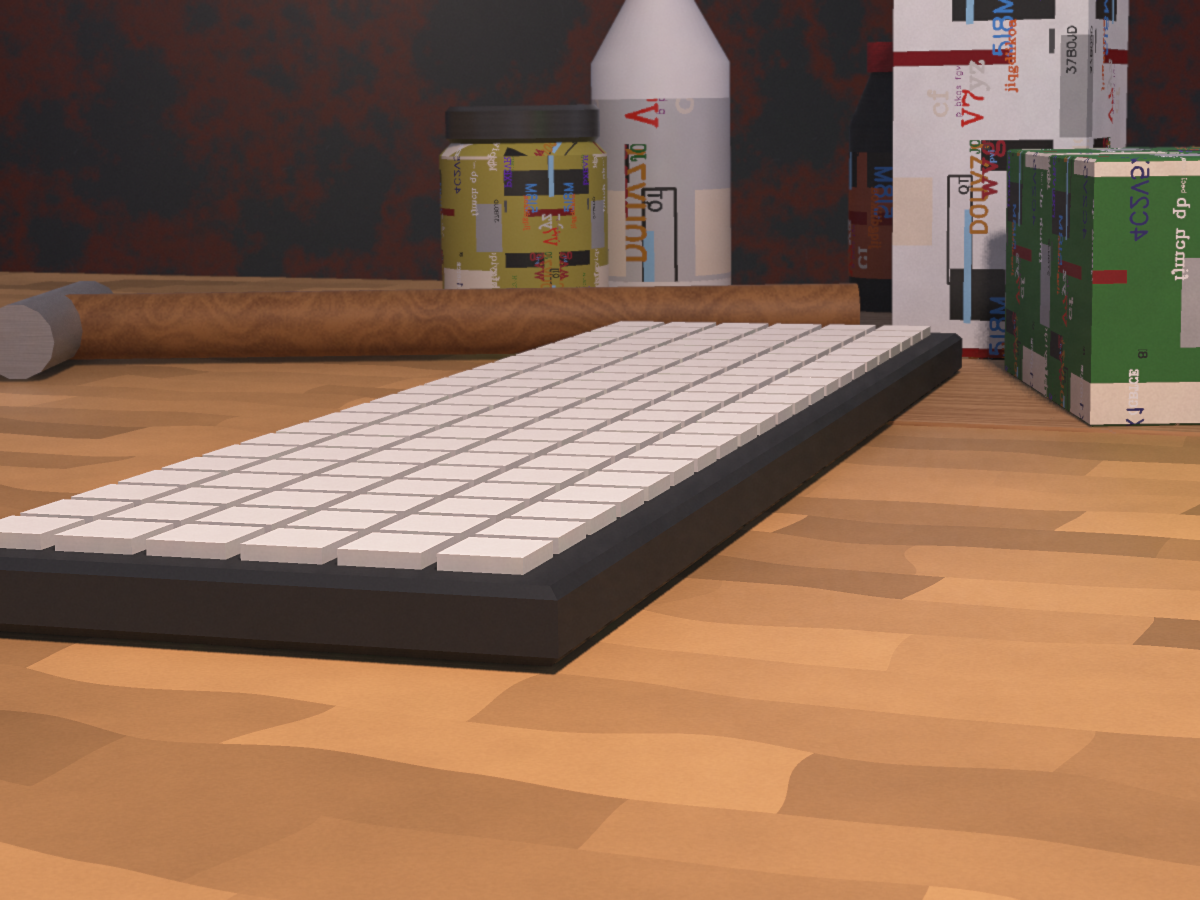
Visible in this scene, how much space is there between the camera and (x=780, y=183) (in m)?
3.349

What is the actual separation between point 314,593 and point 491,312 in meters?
0.463

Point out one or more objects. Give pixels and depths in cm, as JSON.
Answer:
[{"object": "box", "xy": [1106, 281], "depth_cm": 65.5}, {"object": "hammer", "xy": [375, 319], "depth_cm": 85.7}]

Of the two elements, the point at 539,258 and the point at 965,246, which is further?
the point at 539,258

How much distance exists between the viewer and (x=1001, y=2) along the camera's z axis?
81.3 cm

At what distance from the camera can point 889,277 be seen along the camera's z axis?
1019 mm

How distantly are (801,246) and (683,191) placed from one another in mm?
2372

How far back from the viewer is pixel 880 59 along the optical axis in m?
1.015

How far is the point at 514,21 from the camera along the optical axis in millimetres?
3273

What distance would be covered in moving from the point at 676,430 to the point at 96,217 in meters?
2.810

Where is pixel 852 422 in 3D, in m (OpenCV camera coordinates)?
(0.068, -0.007, 0.618)

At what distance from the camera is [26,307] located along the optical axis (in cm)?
81.5

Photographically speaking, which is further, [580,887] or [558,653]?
[558,653]

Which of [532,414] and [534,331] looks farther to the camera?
[534,331]

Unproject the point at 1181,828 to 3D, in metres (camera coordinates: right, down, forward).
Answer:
(0.077, 0.050, 0.303)

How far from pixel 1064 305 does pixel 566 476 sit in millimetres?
263

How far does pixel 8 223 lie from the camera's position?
3238 millimetres

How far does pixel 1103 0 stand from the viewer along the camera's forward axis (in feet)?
2.699
